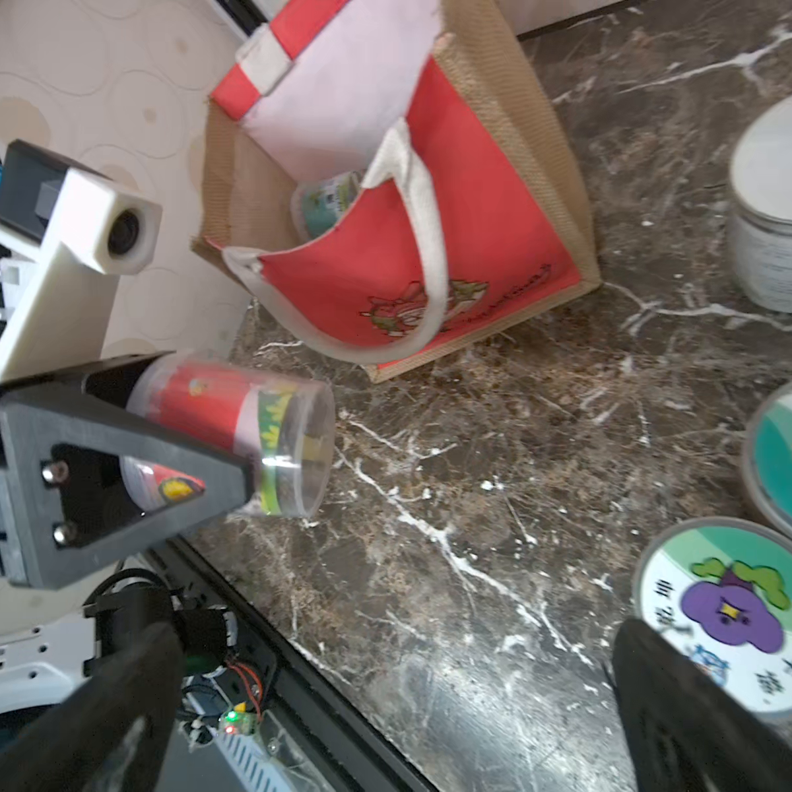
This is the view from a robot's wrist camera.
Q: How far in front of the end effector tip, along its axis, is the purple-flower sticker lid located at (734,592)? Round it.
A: around 9 cm
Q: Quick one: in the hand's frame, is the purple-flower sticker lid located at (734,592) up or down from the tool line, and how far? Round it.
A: down 9 cm
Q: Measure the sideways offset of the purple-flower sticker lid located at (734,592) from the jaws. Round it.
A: right 16 cm
